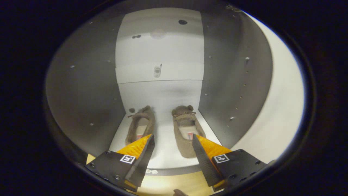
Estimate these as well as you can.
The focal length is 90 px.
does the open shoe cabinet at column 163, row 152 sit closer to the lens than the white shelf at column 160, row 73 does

Yes.

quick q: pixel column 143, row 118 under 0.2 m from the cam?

No.

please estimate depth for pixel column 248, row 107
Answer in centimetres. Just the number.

12.8

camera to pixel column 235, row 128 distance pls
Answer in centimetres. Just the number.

16.4

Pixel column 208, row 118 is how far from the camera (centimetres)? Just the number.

30.9

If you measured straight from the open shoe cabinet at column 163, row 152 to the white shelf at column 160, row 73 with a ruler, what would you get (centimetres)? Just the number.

29.9

